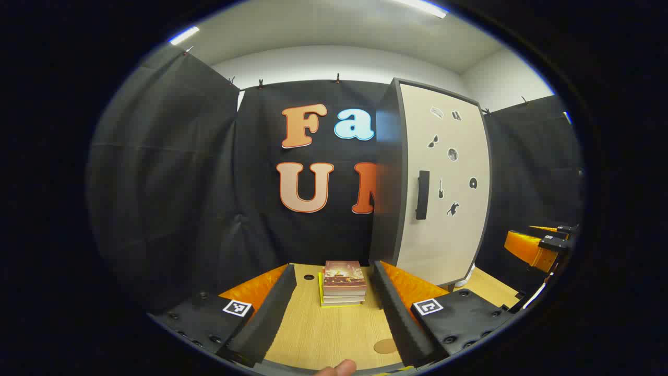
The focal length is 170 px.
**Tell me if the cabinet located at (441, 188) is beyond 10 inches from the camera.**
Yes.

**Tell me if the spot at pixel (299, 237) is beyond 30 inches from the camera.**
Yes.

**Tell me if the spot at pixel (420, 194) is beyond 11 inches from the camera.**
Yes.

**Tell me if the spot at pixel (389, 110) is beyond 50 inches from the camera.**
No.

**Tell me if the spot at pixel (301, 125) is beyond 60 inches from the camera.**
No.

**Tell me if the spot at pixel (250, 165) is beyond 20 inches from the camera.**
Yes.

